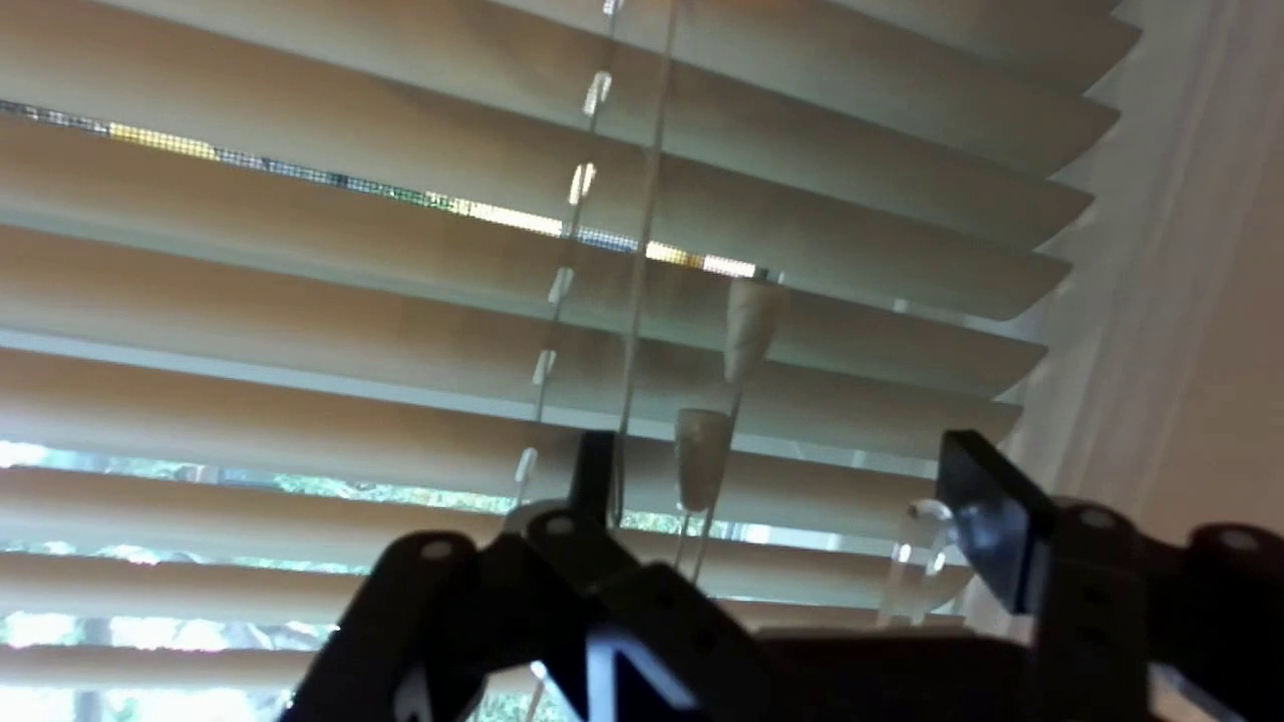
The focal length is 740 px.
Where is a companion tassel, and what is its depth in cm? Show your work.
Location: (753, 326)
Opposite edges: (748, 377), (759, 280)
Apparent size = √((759 − 748)² + (377 − 280)²) = 98 px
Real size ≈ 2.2 cm
Distance = focal length × real size ÷ apparent size = 740 × 2.2 ÷ 98 = 16.6 cm
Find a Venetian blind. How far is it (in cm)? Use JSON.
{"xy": [252, 292], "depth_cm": 14.3}
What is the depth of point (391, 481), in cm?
15.9
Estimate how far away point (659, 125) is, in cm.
15.3
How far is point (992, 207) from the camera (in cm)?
17.6
